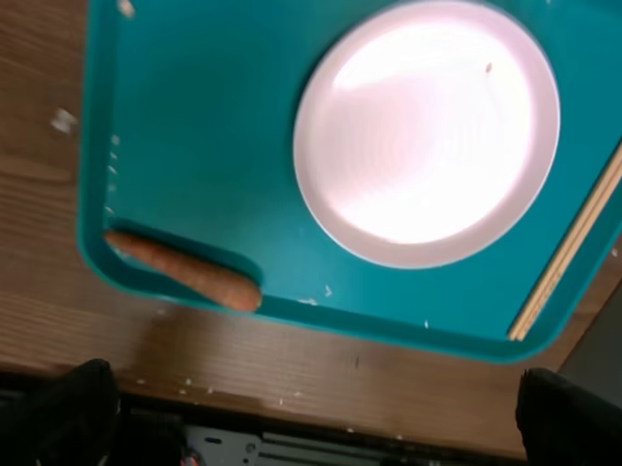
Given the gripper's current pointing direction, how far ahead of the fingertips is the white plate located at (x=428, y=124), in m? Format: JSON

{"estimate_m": 0.239}

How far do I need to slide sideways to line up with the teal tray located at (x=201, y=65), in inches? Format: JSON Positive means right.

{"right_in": -3.1}

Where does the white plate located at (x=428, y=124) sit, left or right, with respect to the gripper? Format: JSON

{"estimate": "right"}

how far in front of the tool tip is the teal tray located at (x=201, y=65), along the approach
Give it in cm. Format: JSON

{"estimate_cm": 23.1}

